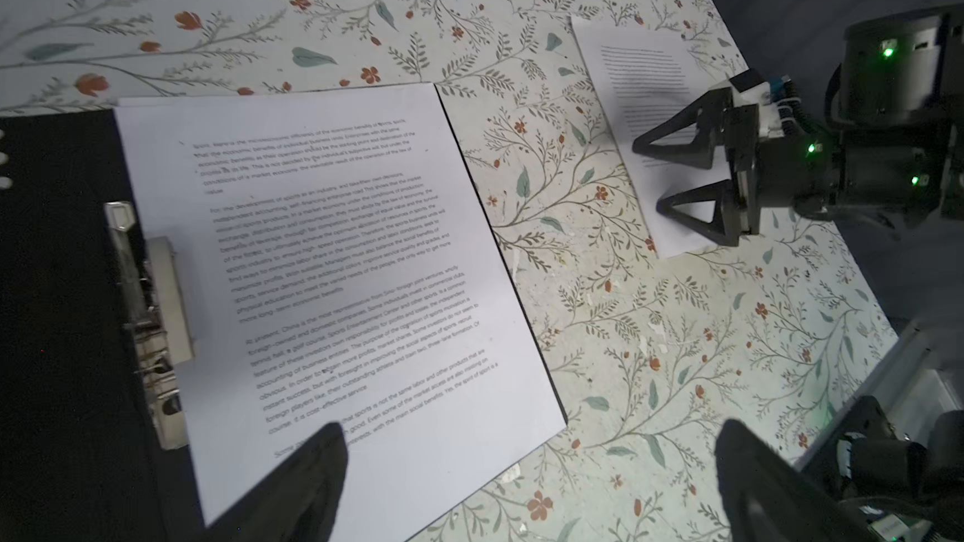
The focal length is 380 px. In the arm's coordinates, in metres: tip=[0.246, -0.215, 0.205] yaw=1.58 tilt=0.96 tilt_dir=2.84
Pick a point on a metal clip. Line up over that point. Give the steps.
Metal clip: at (147, 310)
Spot straight below the gripper: (413, 424)
Gap right in the picture ≈ -0.153 m
Gap up in the picture ≈ 0.056 m
Picture right, in the arm's axes = (cos(yaw), sin(yaw)) = (cos(1.58), sin(1.58)) = (-0.009, 1.000)
Picture up, in the arm's axes = (-sin(yaw), cos(yaw)) = (-1.000, -0.009)
Move = gap right × picture right + gap up × picture up = -0.153 × (-0.009, 1.000) + 0.056 × (-1.000, -0.009) = (-0.055, -0.154) m
New position = tip + move = (0.246, -0.215) + (-0.055, -0.154) = (0.191, -0.369) m
Length of the move = √((-0.055)² + (-0.154)²) = 0.164 m
Lined up before moving (within 0.02 m)? 0.164 ≥ 0.02, so no
